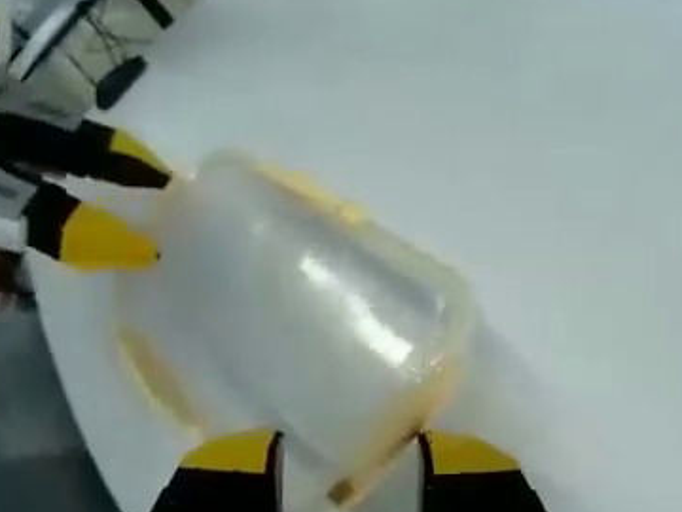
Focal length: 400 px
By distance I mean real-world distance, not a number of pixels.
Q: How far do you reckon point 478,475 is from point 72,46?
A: My estimate is 114.4 centimeters.
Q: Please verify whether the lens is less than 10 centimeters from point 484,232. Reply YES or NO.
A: NO
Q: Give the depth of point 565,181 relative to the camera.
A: 20.2 centimeters from the camera.
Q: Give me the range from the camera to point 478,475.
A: 7.9 centimeters.
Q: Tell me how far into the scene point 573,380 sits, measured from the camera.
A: About 16.2 centimeters.
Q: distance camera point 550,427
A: The depth is 15.7 centimeters.
